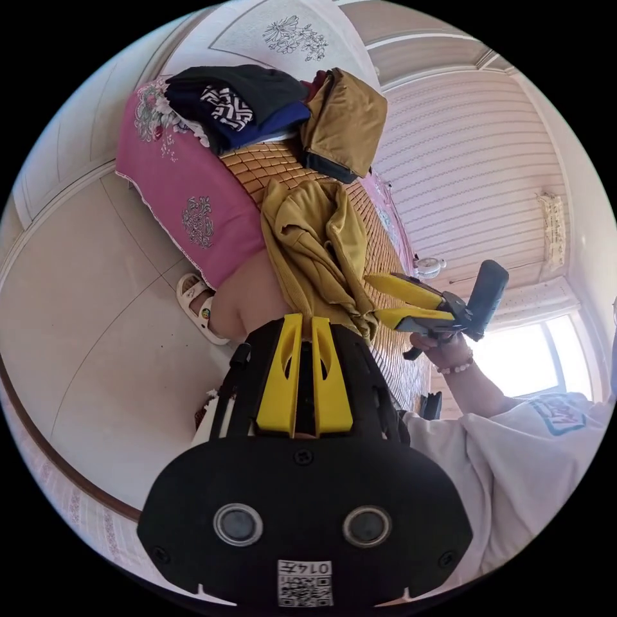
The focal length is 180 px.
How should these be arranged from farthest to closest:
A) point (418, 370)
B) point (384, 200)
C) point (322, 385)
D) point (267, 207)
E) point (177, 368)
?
point (384, 200) → point (418, 370) → point (177, 368) → point (267, 207) → point (322, 385)

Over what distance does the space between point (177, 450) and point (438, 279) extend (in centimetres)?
286.4

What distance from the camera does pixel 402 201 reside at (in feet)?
5.275

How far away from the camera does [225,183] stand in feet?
0.805

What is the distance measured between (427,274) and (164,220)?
1.726 metres

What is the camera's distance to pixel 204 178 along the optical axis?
0.793ft

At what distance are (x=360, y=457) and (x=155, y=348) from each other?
2.199 ft

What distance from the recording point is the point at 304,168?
398 millimetres

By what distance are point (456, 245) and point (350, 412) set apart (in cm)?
248.3

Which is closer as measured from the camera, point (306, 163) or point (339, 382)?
point (339, 382)

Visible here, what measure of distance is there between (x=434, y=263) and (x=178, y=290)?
5.822 feet

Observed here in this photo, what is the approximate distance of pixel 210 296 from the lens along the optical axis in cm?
57.0

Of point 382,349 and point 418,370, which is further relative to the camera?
point 418,370

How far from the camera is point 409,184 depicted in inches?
56.57

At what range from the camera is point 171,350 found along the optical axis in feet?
1.616

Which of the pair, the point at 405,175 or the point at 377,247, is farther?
the point at 405,175

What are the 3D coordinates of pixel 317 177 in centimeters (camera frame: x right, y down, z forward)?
(1.6, -39.8, 43.7)

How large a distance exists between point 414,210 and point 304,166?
184.5 centimetres

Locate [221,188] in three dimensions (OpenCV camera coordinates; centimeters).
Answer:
(-16.2, -22.3, 25.2)

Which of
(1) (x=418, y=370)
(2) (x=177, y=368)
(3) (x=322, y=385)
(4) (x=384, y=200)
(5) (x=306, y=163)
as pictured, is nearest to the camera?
(3) (x=322, y=385)

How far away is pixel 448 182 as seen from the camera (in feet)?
4.022

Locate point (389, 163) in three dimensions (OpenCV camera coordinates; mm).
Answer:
(790, -1530, 1353)

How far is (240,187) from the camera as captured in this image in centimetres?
25.1
